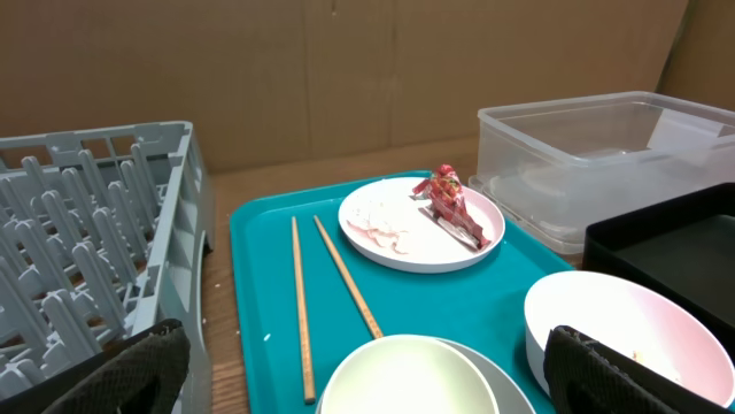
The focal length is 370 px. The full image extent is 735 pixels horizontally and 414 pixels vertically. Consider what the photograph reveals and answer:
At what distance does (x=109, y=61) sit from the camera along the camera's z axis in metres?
0.473

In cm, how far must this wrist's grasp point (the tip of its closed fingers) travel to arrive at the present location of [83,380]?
5.8

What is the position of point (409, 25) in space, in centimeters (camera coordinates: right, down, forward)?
(6.3, -28.6, 58.5)

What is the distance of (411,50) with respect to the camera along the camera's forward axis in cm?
60.7

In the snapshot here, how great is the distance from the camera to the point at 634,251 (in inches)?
15.77

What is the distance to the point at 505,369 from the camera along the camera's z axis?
278 mm

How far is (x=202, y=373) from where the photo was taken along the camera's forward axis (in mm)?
258

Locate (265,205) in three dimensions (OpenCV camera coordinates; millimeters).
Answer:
(-131, -3, 473)

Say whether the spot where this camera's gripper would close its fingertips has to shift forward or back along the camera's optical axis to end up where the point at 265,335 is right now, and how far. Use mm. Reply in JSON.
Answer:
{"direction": "forward", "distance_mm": 212}

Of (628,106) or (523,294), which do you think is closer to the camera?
(523,294)

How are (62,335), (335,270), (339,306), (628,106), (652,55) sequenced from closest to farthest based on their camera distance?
(62,335), (339,306), (335,270), (628,106), (652,55)

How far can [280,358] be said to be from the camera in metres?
0.287

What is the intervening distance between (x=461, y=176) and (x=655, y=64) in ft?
2.024

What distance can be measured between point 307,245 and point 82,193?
243 mm

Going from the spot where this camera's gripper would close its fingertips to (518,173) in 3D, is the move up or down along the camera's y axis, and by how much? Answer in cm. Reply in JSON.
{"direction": "up", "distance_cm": 7.5}

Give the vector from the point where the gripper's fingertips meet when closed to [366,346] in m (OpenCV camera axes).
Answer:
(0.000, 0.049, 0.127)

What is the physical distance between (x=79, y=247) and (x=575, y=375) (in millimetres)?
305

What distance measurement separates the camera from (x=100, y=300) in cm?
28.3

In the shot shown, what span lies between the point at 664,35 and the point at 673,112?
37.5 cm

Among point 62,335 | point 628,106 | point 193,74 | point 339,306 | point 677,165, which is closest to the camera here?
point 62,335

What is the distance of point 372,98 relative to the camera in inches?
24.54

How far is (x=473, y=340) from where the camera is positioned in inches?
11.85

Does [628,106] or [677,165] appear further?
[628,106]

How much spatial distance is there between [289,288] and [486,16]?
0.551m

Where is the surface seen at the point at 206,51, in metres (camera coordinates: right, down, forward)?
(-0.222, -0.213, 0.505)

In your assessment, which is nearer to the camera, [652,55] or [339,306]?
[339,306]

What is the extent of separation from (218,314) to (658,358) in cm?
34.8
